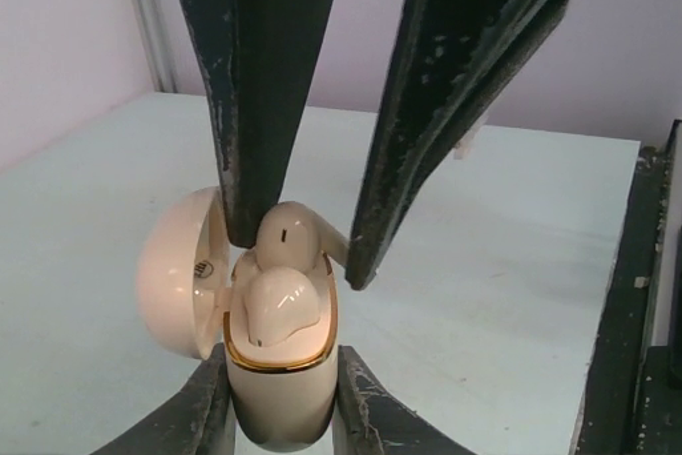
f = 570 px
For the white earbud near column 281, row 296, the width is 0.6 inches.
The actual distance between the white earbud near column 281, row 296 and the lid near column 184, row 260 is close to 0.8 inches.
